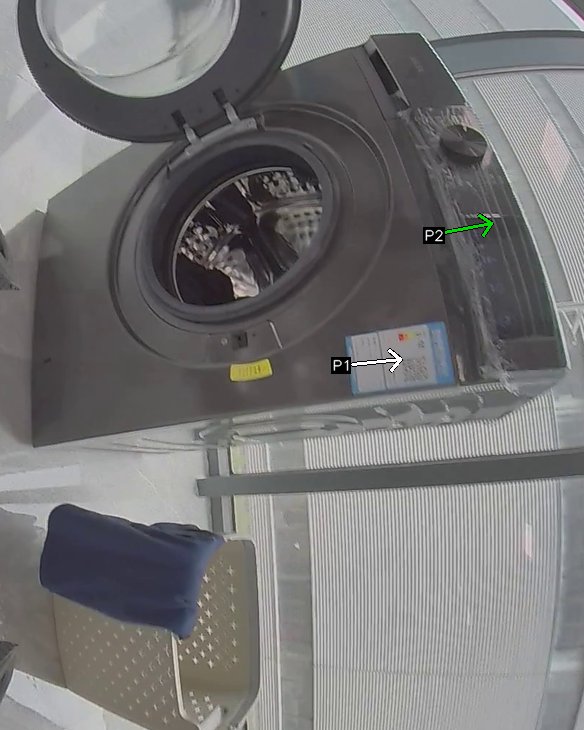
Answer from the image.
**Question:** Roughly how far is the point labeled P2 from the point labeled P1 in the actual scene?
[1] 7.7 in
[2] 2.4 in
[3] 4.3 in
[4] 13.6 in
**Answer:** [1]

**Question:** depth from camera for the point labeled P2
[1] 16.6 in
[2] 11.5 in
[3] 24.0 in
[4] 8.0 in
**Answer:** [1]

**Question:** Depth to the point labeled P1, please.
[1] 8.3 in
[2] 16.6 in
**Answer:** [2]

